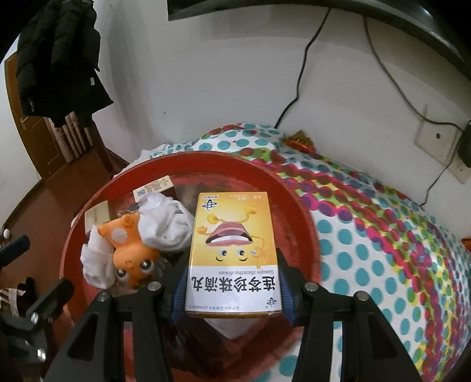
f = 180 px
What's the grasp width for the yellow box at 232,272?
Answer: Edge to edge, the yellow box at 232,272 spans 2 inches.
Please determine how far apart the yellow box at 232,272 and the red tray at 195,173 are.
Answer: The actual distance between the yellow box at 232,272 and the red tray at 195,173 is close to 9 inches.
